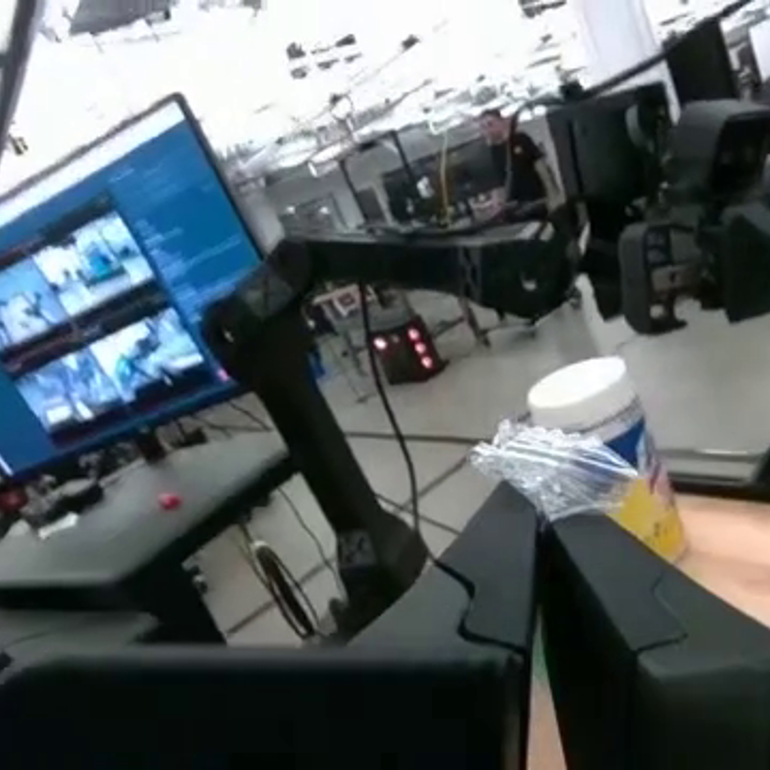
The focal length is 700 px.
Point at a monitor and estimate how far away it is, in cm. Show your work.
Pixel: (45, 306)
Endpoints: (21, 187), (161, 422)
Apparent span = √((161 - 21)² + (422 - 187)²) = 274 px
Actual span ≈ 41.4 cm
Distance from the camera = focal length × actual span / apparent span = 700 × 41.4 / 274 = 105.8 cm
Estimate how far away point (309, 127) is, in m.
5.35
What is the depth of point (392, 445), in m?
4.37
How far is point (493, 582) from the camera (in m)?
0.07
